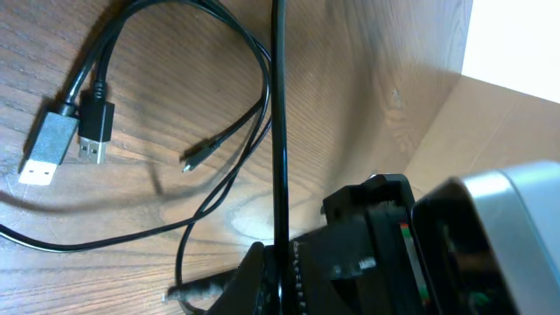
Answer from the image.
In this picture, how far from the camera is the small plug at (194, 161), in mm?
221 millimetres.
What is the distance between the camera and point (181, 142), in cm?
20.7 centimetres.
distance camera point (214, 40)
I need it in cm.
18.8 centimetres.
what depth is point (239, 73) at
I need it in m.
0.218 metres.
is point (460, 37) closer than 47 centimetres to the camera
No.
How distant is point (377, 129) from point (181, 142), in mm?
432 millimetres.
